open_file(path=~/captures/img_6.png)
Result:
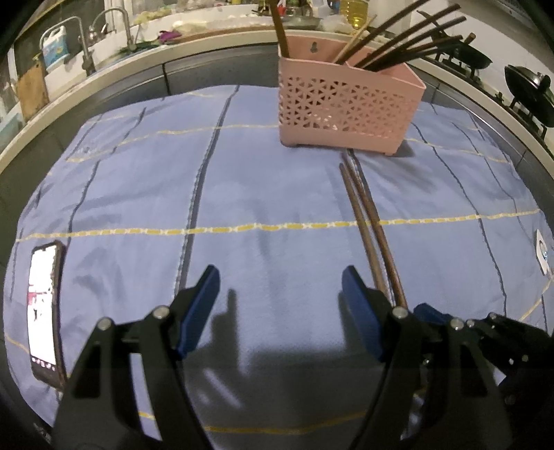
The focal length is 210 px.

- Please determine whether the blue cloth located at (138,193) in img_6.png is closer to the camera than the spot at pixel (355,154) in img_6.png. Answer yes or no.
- Yes
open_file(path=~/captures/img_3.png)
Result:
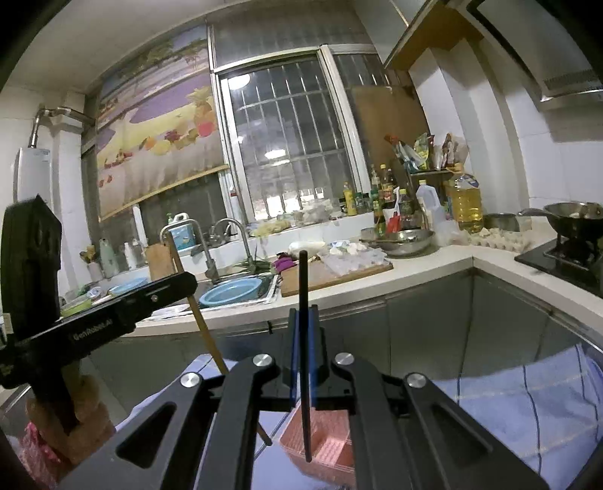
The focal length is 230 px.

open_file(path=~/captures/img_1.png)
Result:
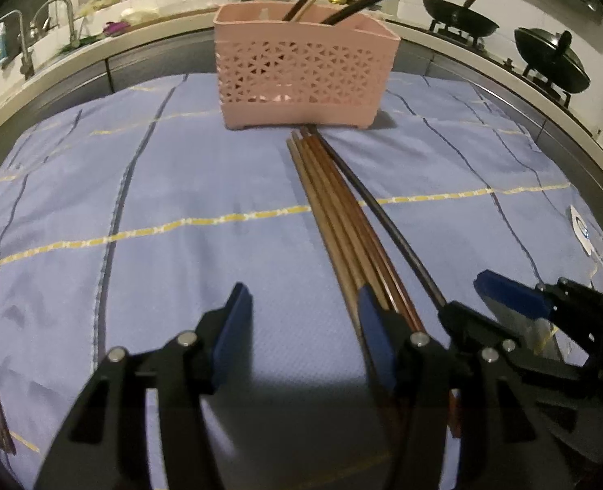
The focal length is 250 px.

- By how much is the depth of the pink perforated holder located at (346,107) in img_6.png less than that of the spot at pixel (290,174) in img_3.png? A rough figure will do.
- 116 centimetres
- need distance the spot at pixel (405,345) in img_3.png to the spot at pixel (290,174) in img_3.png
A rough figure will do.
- Approx. 112 centimetres
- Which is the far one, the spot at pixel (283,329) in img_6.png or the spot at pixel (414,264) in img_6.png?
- The spot at pixel (414,264) in img_6.png
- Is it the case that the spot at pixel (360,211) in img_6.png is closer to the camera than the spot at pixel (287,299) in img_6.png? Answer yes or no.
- No
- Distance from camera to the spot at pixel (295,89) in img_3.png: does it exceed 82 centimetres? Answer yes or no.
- Yes
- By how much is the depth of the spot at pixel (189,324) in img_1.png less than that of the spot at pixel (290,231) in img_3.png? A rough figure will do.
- 106 centimetres
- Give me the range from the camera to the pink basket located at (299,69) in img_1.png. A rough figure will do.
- Approx. 17 centimetres
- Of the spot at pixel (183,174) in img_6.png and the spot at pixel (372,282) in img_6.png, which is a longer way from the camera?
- The spot at pixel (183,174) in img_6.png
